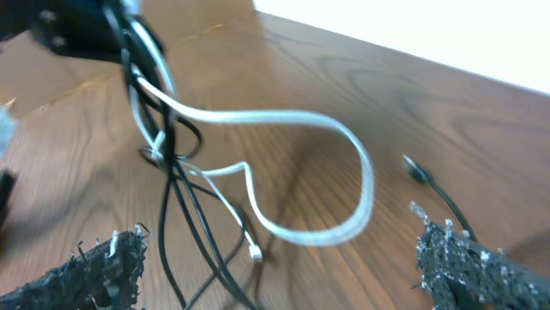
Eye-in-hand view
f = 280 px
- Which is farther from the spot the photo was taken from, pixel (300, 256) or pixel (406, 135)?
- pixel (406, 135)
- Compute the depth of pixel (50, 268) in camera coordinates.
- 35 centimetres
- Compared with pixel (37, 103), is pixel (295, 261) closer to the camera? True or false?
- true
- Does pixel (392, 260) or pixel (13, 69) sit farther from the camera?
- pixel (13, 69)
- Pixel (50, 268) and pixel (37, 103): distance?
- 68 centimetres
